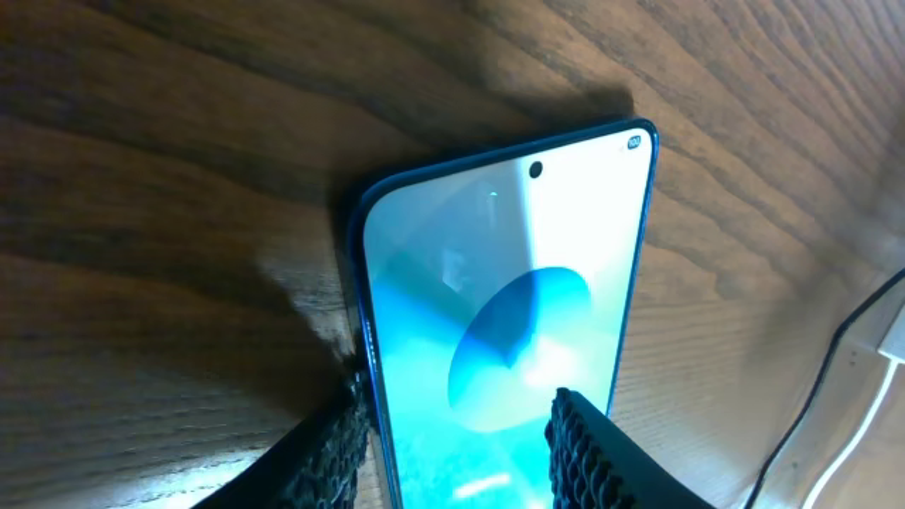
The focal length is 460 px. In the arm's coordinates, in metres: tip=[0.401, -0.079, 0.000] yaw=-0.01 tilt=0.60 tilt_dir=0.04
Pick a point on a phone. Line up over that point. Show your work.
Phone: at (498, 233)
Where the gripper would land: (441, 406)
Offset right in the picture ~ 0.013 m
Offset up in the picture ~ 0.038 m
Picture right, in the arm's axes = (cos(yaw), sin(yaw)) = (cos(-0.01), sin(-0.01)) = (1.000, -0.010)
Picture up, in the arm's axes = (-sin(yaw), cos(yaw)) = (0.010, 1.000)
Move = offset right * picture right + offset up * picture up = 0.013 * (1.000, -0.010) + 0.038 * (0.010, 1.000) = (0.013, 0.038) m
New position = tip + move = (0.401, -0.079) + (0.013, 0.038) = (0.414, -0.041) m
Length of the move = sqrt(0.013**2 + 0.038**2) = 0.040 m
Already lined up (within 0.02 m)? 0.040 >= 0.02, so no
